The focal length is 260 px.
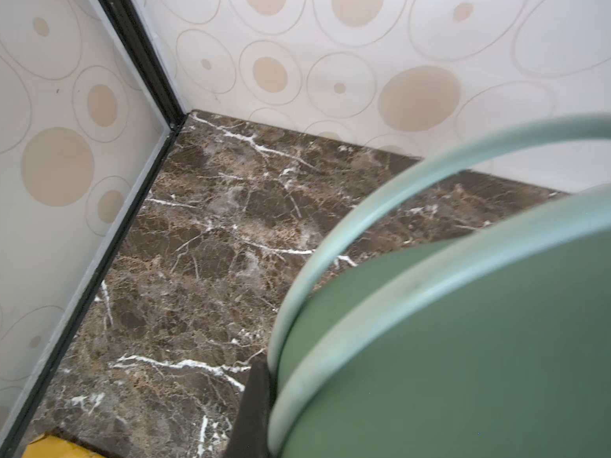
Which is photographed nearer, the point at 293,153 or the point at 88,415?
the point at 88,415

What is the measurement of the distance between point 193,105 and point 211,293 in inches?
14.01

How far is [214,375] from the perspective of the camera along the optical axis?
0.342 m

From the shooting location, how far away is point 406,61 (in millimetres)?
357

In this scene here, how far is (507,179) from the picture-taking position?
0.477 m

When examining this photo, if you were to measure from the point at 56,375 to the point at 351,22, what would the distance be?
582 mm

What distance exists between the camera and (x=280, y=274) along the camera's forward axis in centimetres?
39.7

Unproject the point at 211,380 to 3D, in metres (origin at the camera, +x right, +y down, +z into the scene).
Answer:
(-0.127, 0.189, 0.340)

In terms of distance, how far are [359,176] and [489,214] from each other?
20.6 centimetres

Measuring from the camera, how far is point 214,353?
351mm

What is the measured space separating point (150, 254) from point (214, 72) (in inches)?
11.91

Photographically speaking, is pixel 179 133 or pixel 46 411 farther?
pixel 179 133

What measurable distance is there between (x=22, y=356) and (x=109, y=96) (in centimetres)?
38.8

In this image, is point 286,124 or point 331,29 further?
point 286,124

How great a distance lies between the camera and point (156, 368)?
0.339 meters

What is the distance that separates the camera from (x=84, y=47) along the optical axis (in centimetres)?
32.7

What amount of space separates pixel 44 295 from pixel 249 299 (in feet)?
1.014

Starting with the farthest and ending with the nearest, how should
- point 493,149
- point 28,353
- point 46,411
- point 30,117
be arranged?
point 28,353 → point 46,411 → point 30,117 → point 493,149

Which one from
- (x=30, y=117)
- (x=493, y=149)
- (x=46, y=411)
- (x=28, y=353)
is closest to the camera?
(x=493, y=149)

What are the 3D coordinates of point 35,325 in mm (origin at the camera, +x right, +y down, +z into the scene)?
(-402, 134, 346)

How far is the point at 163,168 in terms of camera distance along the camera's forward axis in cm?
45.1

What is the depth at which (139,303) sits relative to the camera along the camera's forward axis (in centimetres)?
36.7

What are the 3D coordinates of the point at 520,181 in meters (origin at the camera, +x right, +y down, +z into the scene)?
(0.346, -0.072, 0.478)
